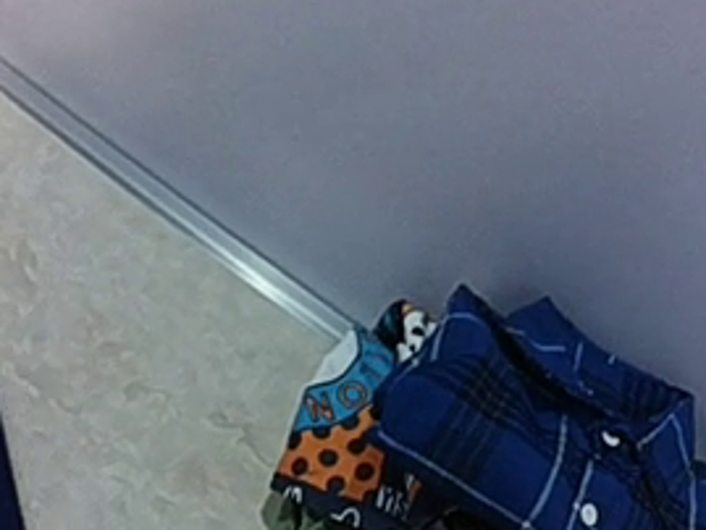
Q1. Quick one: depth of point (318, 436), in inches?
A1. ~22.1 inches

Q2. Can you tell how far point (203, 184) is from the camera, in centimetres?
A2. ~72.7 centimetres

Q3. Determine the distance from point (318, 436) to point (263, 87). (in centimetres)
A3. ~25.6 centimetres

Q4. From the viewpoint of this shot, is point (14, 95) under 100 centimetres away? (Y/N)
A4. Y

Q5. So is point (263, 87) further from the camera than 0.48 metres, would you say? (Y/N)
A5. Y

